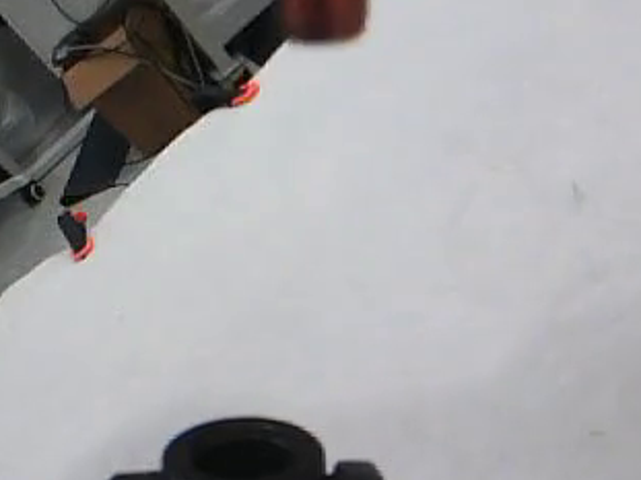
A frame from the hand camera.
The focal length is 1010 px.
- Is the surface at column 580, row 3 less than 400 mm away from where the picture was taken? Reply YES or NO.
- NO
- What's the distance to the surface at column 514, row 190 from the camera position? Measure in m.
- 0.473 m
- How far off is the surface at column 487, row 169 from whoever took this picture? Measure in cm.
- 49.6 cm
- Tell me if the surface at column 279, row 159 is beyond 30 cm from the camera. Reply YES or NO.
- YES
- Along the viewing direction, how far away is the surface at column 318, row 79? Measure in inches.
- 26.1 in
